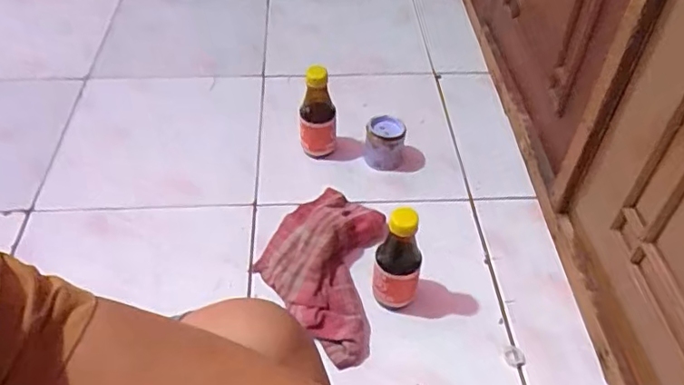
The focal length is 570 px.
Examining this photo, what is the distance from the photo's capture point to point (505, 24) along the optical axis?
3.129 ft

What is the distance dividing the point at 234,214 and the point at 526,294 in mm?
395

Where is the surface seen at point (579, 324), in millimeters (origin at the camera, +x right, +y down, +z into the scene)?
(283, 157, 675)

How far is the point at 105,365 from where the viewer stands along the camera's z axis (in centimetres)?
32.9

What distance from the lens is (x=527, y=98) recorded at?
89.5 cm

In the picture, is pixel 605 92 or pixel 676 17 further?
pixel 605 92

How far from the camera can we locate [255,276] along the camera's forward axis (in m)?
0.710

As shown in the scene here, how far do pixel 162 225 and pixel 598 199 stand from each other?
56.1 cm

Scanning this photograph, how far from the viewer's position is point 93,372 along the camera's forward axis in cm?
32.7

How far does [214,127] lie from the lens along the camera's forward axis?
1103 millimetres

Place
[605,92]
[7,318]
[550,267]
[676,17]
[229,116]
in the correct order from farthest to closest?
[229,116] → [550,267] → [605,92] → [676,17] → [7,318]

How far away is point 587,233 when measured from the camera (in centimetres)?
68.8

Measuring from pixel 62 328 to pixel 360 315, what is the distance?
36.1cm

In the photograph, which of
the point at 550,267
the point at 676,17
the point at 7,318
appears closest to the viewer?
the point at 7,318

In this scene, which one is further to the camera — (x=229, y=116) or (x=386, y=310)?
(x=229, y=116)

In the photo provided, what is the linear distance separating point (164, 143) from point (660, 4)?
2.924 ft

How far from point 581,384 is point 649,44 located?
0.364m

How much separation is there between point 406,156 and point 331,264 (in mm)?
236

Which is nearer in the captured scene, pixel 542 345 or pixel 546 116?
pixel 542 345

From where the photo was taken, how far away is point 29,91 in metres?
1.085

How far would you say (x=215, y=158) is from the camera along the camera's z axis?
3.746 feet

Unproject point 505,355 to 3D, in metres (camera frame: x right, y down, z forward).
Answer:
(0.183, 0.182, 0.634)

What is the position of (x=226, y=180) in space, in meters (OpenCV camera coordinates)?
(-0.237, -0.025, 1.160)
